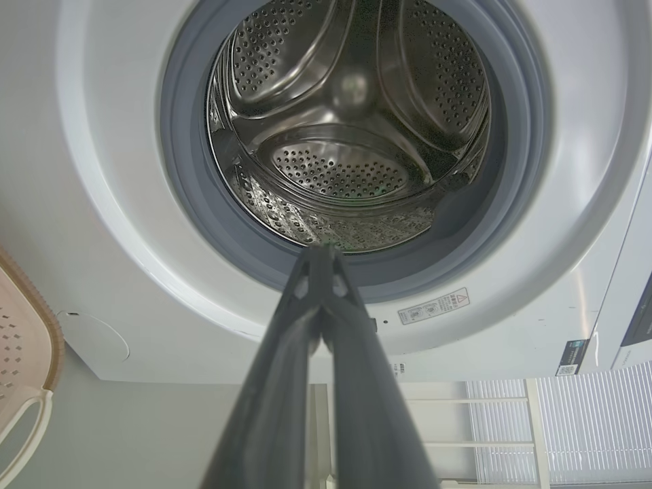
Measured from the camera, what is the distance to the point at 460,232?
1.141 ft

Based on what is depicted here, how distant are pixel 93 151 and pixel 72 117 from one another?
3.6 centimetres

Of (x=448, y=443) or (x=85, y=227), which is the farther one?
(x=448, y=443)

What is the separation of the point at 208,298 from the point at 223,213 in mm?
116

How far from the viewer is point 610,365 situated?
396 mm

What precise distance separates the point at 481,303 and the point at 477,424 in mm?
2107

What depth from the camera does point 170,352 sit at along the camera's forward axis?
0.469 meters

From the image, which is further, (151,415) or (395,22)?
(151,415)

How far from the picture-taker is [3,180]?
0.336m

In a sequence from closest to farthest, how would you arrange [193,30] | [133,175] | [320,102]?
[193,30]
[133,175]
[320,102]

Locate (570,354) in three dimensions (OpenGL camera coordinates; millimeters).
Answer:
(287, -129, -388)

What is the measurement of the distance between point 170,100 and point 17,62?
12.8cm

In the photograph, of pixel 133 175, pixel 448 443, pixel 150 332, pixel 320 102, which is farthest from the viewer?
pixel 448 443

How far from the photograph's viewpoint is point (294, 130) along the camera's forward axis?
0.684 meters

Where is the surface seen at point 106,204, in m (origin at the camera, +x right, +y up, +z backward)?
(-0.230, 0.042, -0.346)

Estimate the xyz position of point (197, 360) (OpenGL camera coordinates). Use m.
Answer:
(-0.181, -0.163, -0.472)

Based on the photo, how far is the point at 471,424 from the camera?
2.065 m

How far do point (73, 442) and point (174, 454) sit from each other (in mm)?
276

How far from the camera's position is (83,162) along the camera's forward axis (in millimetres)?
318

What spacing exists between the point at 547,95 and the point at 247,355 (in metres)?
0.432

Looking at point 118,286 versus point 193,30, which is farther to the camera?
point 118,286

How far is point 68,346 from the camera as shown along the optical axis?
51.6 centimetres

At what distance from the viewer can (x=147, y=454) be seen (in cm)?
66.3
